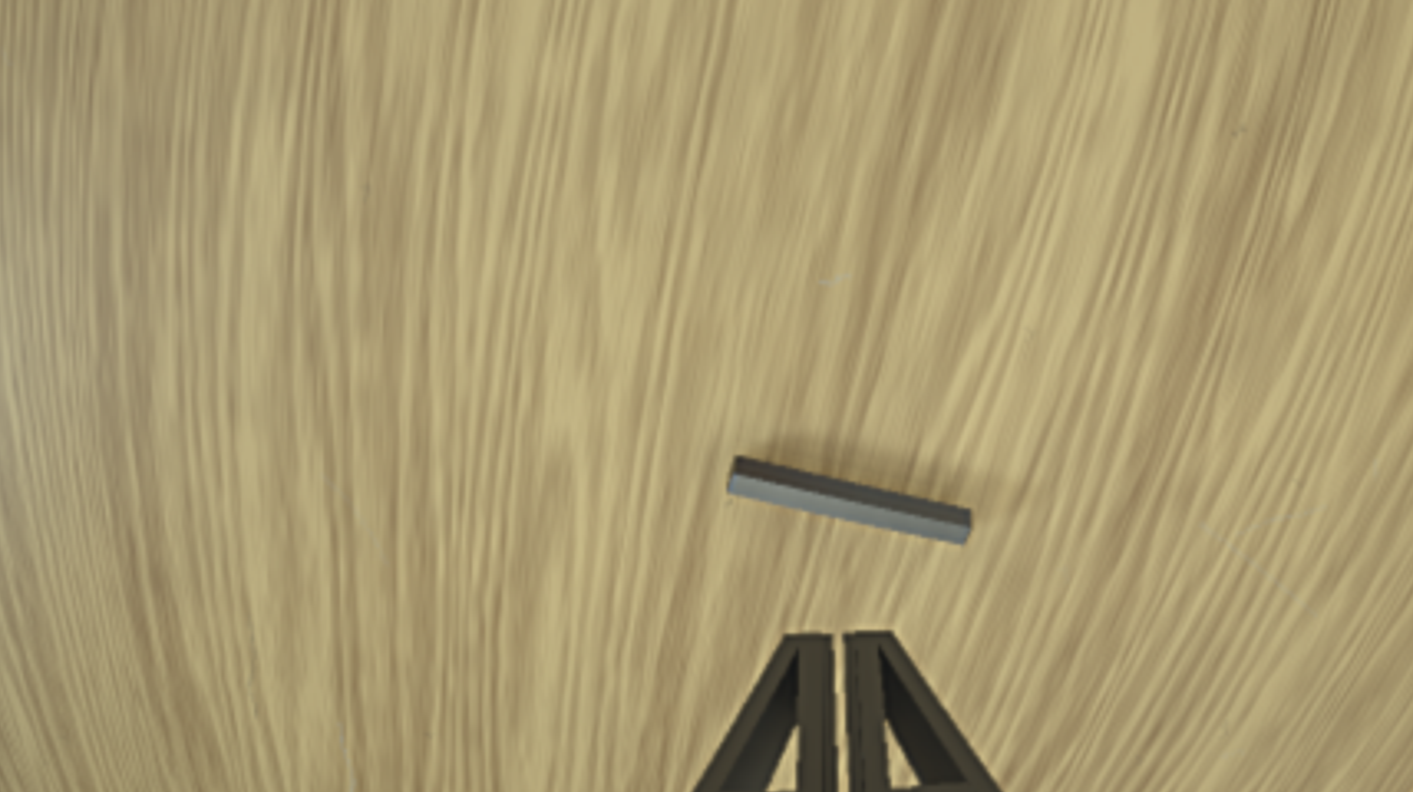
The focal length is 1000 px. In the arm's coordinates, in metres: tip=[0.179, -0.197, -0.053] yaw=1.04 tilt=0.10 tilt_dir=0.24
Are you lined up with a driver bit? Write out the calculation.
Driver bit: pixel (850, 499)
Where the gripper would land: (814, 483)
Gap right in the picture ≈ 0.005 m
Gap up in the picture ≈ -0.002 m
Picture right, in the arm's axes = (cos(yaw), sin(yaw)) = (cos(1.04), sin(1.04)) = (0.506, 0.862)
Picture up, in the arm's axes = (-sin(yaw), cos(yaw)) = (-0.862, 0.506)
Move = gap right · picture right + gap up · picture up = 0.005 · (0.506, 0.862) + (-0.002) · (-0.862, 0.506) = (0.004, 0.003) m
New position = tip + move = (0.179, -0.197) + (0.004, 0.003) = (0.183, -0.194) m
Distance to move = √(0.004² + 0.003²) = 0.005 m
Lined up (within 0.02 m)? 0.005 < 0.02, so yes
